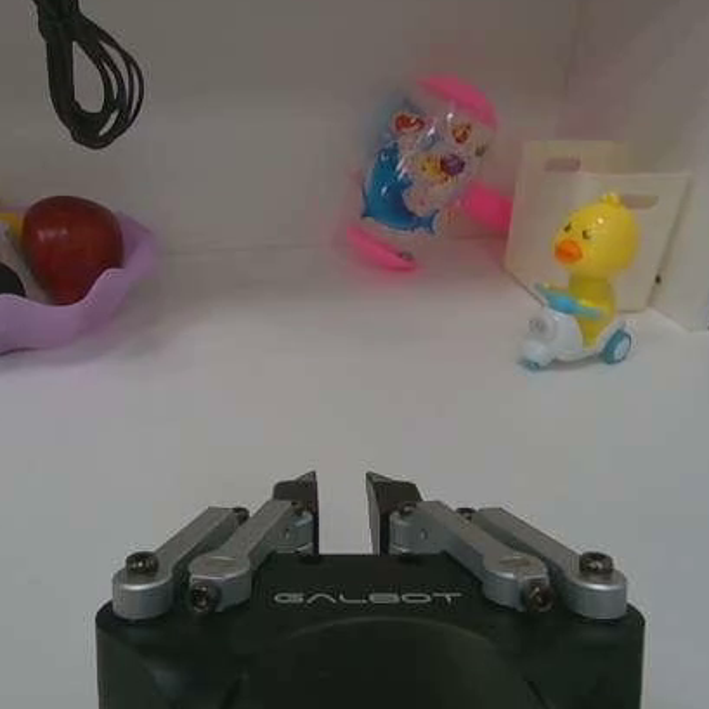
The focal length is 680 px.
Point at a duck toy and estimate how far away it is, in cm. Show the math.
Position in the image: (574, 326)
Edge pixels: (575, 359), (586, 205)
Size in the image = sqrt((586 - 575)^2 + (359 - 205)^2) = 154 px
Physical size: about 10.8 cm
Distance = focal length * physical size / size in the image = 680 * 10.8 / 154 = 47.7 cm
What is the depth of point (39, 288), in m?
0.515
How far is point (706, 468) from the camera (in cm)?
39.5
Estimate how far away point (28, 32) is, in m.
0.537
